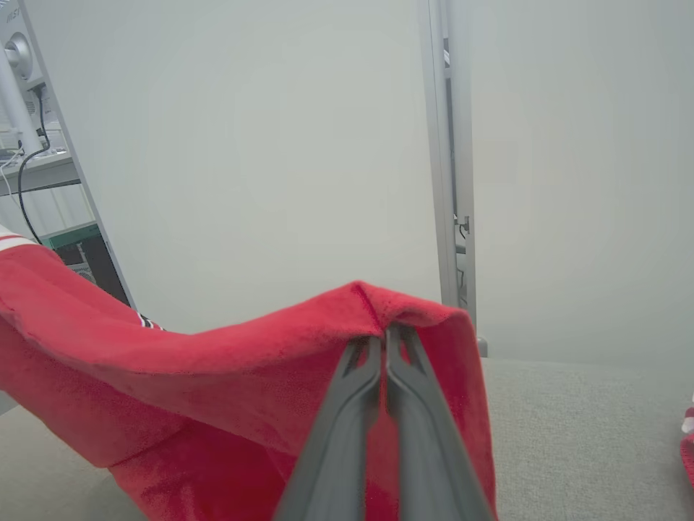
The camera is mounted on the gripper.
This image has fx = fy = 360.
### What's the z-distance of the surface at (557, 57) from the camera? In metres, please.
0.533 metres

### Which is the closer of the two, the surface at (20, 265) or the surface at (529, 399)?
the surface at (20, 265)

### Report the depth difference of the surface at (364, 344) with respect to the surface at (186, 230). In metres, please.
-0.871 metres

